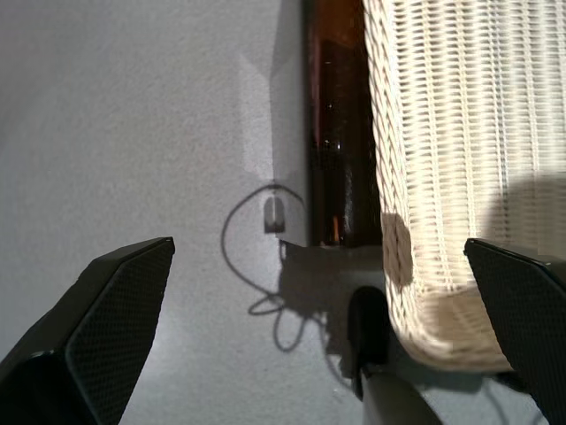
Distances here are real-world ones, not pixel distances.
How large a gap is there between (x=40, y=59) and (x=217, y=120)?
378mm

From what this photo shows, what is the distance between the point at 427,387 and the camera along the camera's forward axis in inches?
22.84

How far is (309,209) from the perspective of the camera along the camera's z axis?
272 millimetres

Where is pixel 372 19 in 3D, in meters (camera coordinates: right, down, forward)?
(0.056, -0.119, 0.210)

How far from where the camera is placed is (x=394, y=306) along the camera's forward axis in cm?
21.0

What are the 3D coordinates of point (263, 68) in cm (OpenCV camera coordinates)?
(-3.0, -26.0, 61.2)

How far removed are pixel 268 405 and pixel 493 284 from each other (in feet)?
2.01

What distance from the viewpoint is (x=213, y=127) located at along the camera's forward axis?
620mm

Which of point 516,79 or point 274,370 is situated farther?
point 274,370

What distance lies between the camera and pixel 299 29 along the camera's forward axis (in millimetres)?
279

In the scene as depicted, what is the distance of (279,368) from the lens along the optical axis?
23.82 inches

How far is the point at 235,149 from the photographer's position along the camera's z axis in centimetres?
61.5

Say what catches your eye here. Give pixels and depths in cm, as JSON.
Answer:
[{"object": "dark stand", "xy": [340, 133], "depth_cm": 25.0}]

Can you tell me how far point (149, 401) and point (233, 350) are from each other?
18.8 cm

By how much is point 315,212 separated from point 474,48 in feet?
0.58

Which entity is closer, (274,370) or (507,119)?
(507,119)

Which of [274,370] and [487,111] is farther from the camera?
[274,370]

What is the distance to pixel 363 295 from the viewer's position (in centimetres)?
58.3
